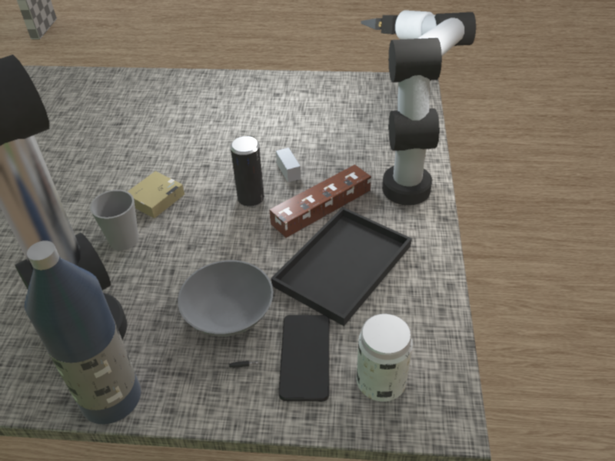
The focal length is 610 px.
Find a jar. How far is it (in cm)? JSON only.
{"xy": [383, 357], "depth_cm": 80.5}
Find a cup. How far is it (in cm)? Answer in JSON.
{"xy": [120, 225], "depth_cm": 106.3}
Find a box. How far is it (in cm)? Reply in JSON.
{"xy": [156, 194], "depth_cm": 118.2}
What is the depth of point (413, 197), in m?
1.162
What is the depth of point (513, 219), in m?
2.341
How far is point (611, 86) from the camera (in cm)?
299.4
